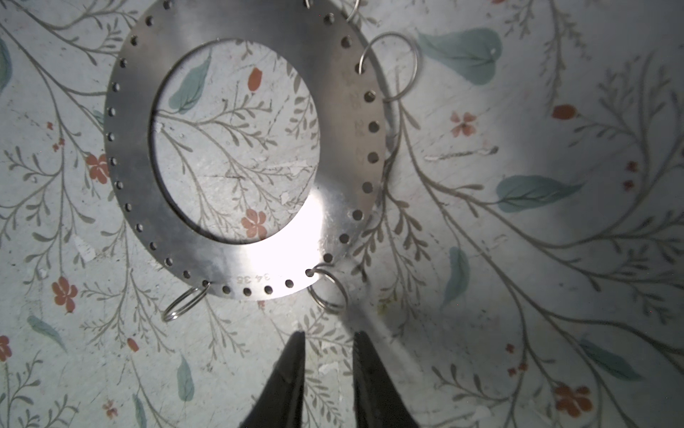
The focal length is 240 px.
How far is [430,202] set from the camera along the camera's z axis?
106 mm

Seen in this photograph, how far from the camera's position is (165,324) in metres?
0.13

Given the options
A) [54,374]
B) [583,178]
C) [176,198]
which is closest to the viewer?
[583,178]

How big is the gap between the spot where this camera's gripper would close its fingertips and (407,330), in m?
0.04

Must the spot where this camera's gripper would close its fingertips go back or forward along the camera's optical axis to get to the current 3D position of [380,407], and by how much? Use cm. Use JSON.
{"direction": "back", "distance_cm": 3.3}

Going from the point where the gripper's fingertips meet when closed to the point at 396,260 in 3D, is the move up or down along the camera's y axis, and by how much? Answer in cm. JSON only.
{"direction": "up", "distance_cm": 2.8}

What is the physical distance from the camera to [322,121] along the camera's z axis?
10.7 cm

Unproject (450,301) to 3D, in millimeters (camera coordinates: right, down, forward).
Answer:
(55, 40, 109)

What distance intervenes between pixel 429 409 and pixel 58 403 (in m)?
0.22

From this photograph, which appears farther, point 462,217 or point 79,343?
point 79,343

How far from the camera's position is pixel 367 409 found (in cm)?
7.5

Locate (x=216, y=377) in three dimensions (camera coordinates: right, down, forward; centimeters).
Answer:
(-6.2, 8.6, 13.1)

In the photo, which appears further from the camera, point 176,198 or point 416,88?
point 176,198

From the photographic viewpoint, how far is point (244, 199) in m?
0.12

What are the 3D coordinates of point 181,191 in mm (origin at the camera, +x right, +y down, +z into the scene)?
(-74, -8, 121)

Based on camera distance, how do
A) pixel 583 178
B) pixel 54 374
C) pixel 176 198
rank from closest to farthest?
pixel 583 178, pixel 176 198, pixel 54 374

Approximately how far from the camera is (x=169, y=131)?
0.12 m

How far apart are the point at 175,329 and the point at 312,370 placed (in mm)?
77

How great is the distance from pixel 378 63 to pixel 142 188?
127 mm

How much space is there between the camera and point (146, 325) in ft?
0.43

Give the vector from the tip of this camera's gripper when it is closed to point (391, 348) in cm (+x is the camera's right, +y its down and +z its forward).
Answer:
(3.1, 1.3, 2.1)

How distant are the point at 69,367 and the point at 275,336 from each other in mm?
132

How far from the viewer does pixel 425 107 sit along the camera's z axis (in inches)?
3.99

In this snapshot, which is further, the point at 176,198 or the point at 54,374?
the point at 54,374

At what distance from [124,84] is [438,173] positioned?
0.15 m

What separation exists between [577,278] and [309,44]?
148 millimetres

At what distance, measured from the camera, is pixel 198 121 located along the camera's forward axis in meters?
0.12
